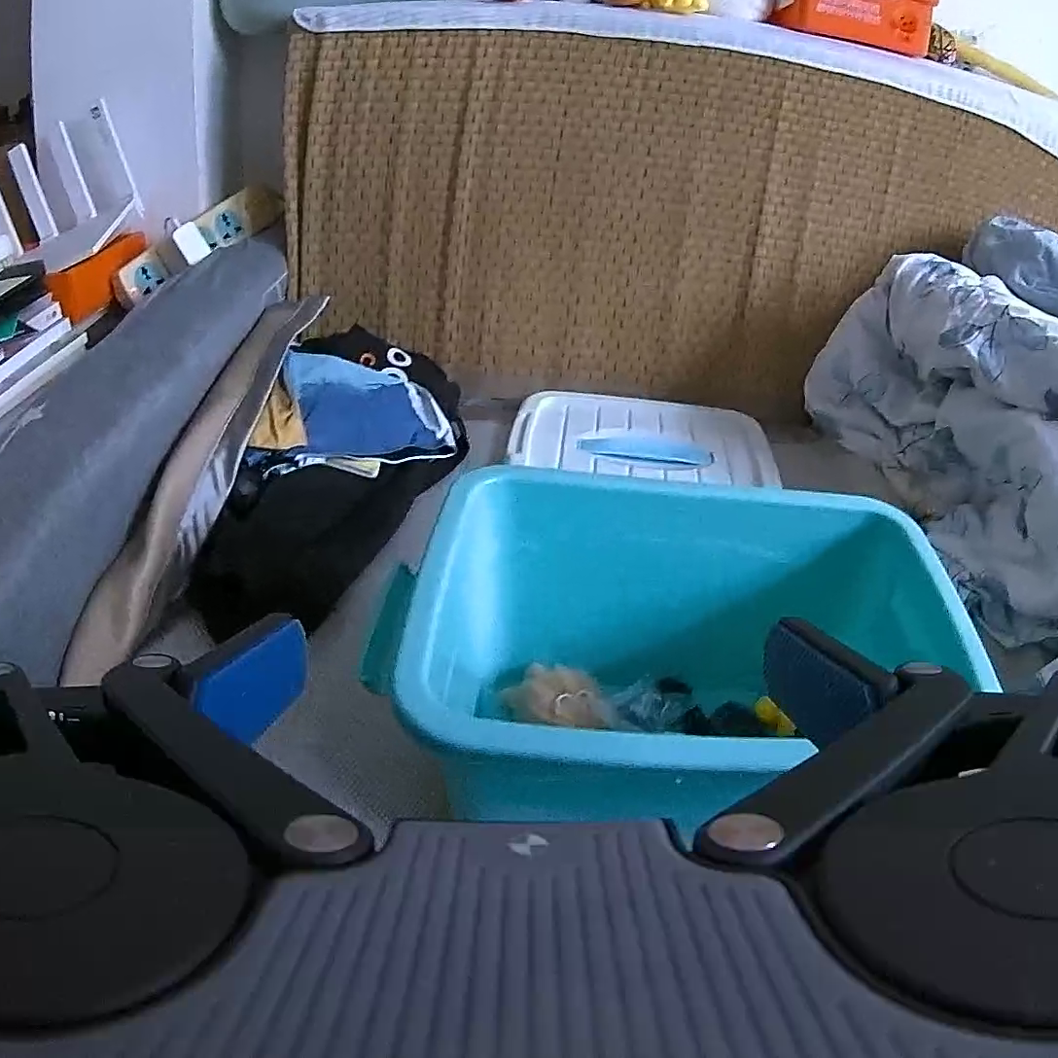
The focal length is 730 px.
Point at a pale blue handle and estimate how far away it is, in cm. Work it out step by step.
Location: (644, 443)
Opposite edges: (578, 438), (713, 456)
Size in pixels = √((713 − 578)² + (456 − 438)²) = 136 px
Real size ≈ 13.7 cm
Depth = focal length × real size / size in pixels = 730 × 13.7 / 136 = 73.5 cm
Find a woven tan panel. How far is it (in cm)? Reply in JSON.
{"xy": [644, 213], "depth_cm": 75.7}
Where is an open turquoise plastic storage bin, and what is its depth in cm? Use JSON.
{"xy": [644, 544], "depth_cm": 40.2}
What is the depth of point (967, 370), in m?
0.57
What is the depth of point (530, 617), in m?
0.43
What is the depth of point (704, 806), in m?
0.26
